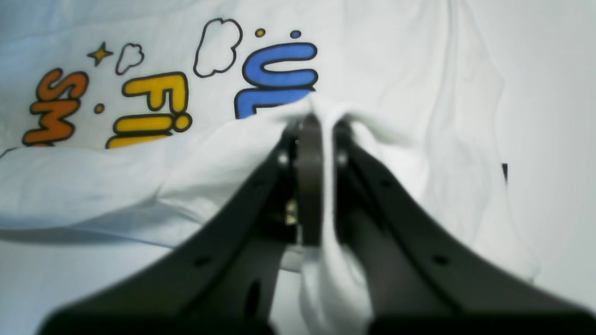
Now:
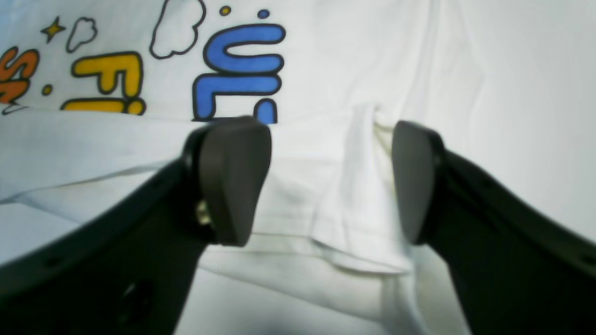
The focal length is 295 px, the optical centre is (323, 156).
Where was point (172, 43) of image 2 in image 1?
[213, 63]
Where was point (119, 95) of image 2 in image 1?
[168, 111]
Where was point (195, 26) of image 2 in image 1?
[233, 47]
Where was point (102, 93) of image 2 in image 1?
[151, 110]
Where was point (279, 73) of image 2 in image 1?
[314, 86]
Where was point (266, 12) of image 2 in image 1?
[298, 32]
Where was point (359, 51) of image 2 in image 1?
[386, 63]
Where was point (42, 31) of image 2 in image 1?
[89, 55]
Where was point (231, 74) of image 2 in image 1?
[269, 88]
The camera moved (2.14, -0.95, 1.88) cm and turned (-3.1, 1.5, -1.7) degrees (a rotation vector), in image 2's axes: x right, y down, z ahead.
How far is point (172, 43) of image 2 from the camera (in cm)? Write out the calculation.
Same point in image 1: (213, 63)
Lens distortion: small
Without the rotation = (213, 63) rotated by (3.1, -1.5, 1.7) degrees = (205, 41)
Parallax in x = 205 - 172 = 33 px
Pixels from centre = 205 - 323 = -118 px
Depth = (focal length * move right - pixels from centre * move ahead) / parallax = (295 * 2.14 - (-118) * 1.88) / 33 = (631.3 - (-221.84)) / 33 = 853.14 / 33 = 25.9 cm
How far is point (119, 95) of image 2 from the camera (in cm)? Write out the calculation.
Same point in image 1: (168, 111)
Lens distortion: small
Without the rotation = (168, 111) rotated by (3.1, -1.5, 1.7) degrees = (158, 89)
Parallax in x = 158 - 119 = 39 px
Pixels from centre = 158 - 323 = -165 px
Depth = (focal length * move right - pixels from centre * move ahead) / parallax = (295 * 2.14 - (-165) * 1.88) / 39 = (631.3 - (-310.2)) / 39 = 941.5 / 39 = 24.1 cm
